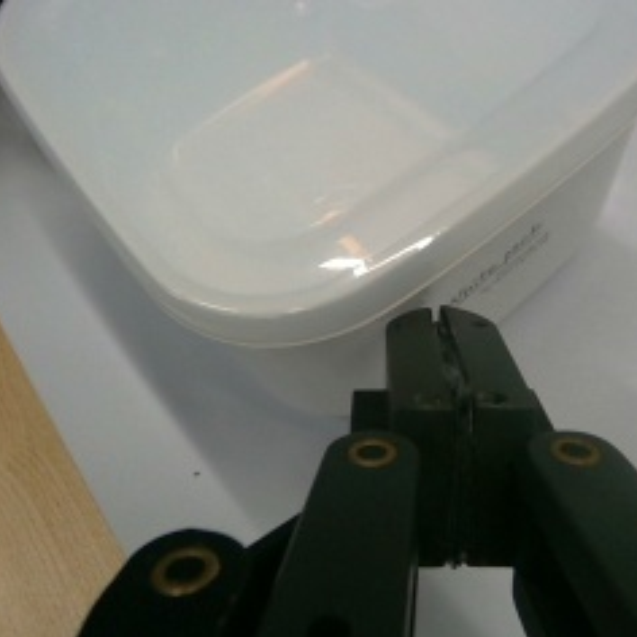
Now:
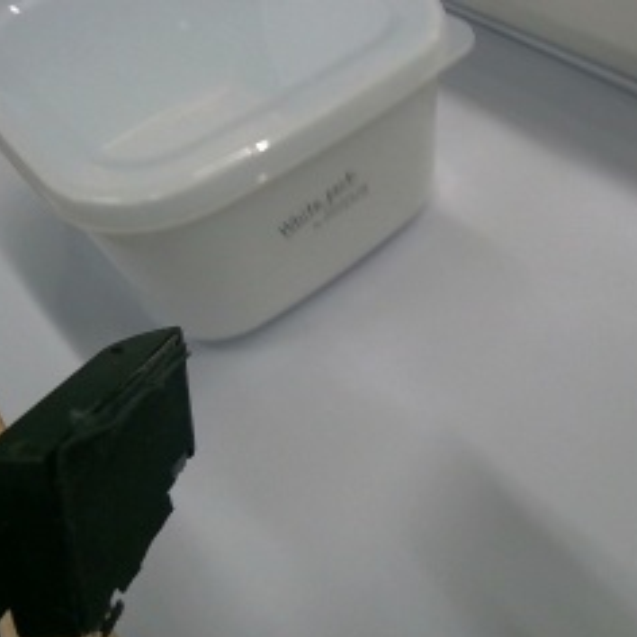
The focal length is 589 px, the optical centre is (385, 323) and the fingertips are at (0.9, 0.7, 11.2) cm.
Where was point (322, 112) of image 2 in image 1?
[533, 168]
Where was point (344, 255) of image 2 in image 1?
[502, 307]
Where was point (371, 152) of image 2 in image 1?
[566, 195]
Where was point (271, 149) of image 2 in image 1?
[464, 228]
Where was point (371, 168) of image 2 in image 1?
[558, 212]
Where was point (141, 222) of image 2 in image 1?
[284, 337]
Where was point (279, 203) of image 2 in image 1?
[453, 280]
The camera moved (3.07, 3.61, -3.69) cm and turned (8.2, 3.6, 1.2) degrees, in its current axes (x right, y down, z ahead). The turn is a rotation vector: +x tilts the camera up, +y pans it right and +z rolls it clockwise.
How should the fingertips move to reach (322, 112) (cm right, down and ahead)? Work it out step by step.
Match in image 1: (533, 168)
Lens distortion: small
With the camera's turn undone = (533, 168) rotated by (-8.2, -3.6, -1.2) degrees = (489, 254)
Parallax in x = 489 − 322 = 167 px
Pixels from centre = 489 − 385 = 104 px
Depth = (focal length × move right − pixels from centre × move ahead) / parallax = (589 × 3.07 − 104 × (-3.69)) / 167 = (1808.23 − (-383.76)) / 167 = 2191.99 / 167 = 13.1 cm
Right of the camera = (x − centre x) × depth / focal length = (322 − 385) × 13.1 / 589 = -1.4 cm
Down from the camera = (y − centre y) × depth / focal length = (112 − 323) × 13.1 / 589 = -4.7 cm
From the fingertips = (right, down, depth) − fingertips = (-1.4, -4.7, 13.1) − (0.9, 0.7, 11.2) = (-2.3, -5.4, 1.9) cm
Between the fingers? no
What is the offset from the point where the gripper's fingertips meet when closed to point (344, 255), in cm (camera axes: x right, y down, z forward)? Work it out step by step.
Match in image 1: (502, 307)
Lens distortion: small
With the camera's turn undone = (502, 307) rotated by (-8.2, -3.6, -1.2) degrees = (465, 389)
Parallax in y = 389 − 255 = 134 px
Pixels from centre = 389 − 323 = 66 px
Depth = (focal length × move down − pixels from centre × move ahead) / parallax = (589 × 3.61 − 66 × (-3.69)) / 134 = (2126.29 − (-243.54)) / 134 = 2369.83 / 134 = 17.7 cm
Right of the camera = (x − centre x) × depth / focal length = (344 − 385) × 17.7 / 589 = -1.2 cm
Down from the camera = (y − centre y) × depth / focal length = (255 − 323) × 17.7 / 589 = -2.0 cm
From the fingertips = (right, down, depth) − fingertips = (-1.2, -2.0, 17.7) − (0.9, 0.7, 11.2) = (-2.1, -2.7, 6.5) cm
Between the fingers? no
